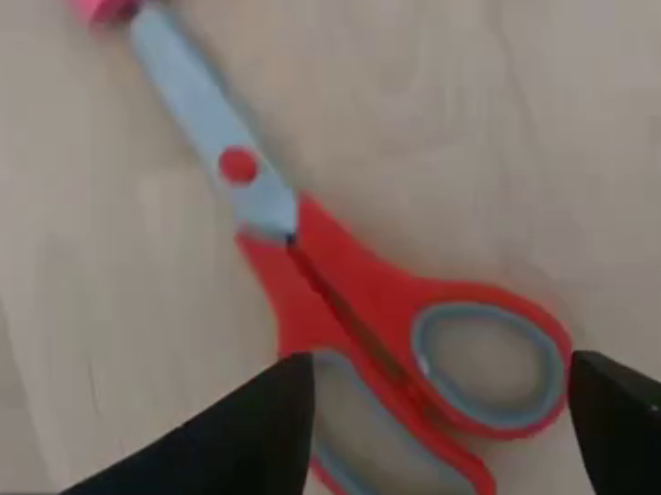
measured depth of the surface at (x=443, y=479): 15.7 cm.
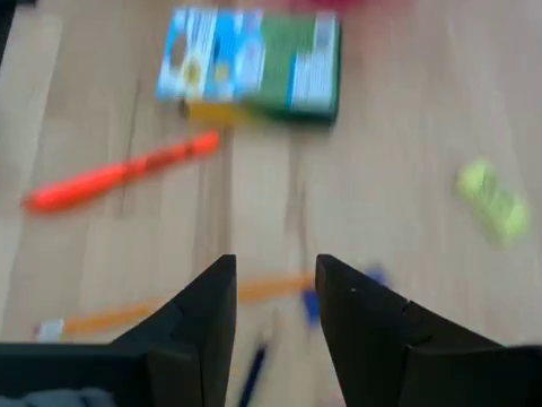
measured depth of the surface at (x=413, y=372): 5.9 cm.
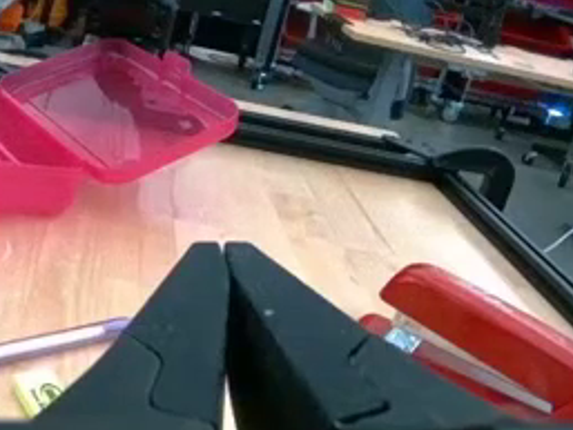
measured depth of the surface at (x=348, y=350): 7.4 cm.
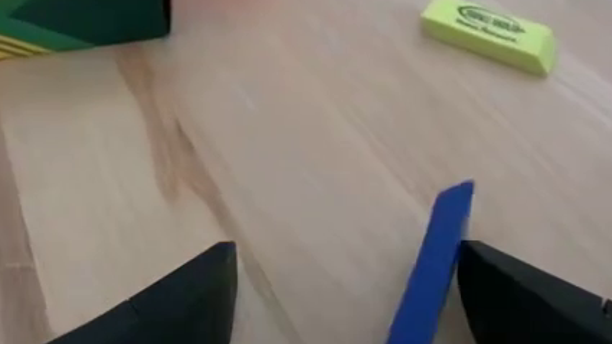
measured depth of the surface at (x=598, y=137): 14.6 cm.
